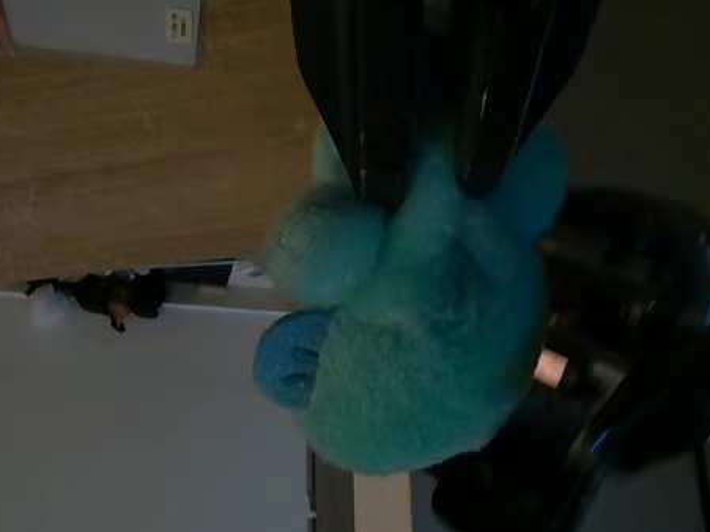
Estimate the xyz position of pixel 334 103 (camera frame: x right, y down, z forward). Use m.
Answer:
(-0.003, -0.021, 0.079)

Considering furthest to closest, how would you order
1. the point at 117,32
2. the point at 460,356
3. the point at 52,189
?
1. the point at 52,189
2. the point at 117,32
3. the point at 460,356

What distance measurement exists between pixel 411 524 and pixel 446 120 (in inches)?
15.16

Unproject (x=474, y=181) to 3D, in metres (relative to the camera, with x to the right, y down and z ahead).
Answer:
(0.018, -0.012, 0.091)

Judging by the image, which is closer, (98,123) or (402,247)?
(402,247)

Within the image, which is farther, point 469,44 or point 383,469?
point 383,469

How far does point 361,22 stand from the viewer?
0.07 m

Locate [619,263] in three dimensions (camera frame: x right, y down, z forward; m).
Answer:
(0.074, -0.001, 0.173)

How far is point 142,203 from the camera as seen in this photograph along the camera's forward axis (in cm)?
45.5

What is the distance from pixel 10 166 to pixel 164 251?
137 mm

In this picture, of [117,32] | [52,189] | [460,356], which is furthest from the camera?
[52,189]

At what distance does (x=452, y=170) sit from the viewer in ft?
0.30

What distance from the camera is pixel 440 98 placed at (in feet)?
0.29

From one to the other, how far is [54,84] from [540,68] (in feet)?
1.12

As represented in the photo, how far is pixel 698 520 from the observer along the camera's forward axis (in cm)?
46.2

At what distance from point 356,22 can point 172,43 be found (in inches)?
11.36

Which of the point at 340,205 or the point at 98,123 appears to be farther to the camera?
the point at 98,123

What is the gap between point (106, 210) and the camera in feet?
1.51

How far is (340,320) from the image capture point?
0.10 m

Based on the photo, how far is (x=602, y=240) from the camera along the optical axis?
0.18 meters

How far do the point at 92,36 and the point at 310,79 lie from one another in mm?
285

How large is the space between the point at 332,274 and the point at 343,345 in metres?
0.01

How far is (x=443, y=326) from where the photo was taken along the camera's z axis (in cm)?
9.7
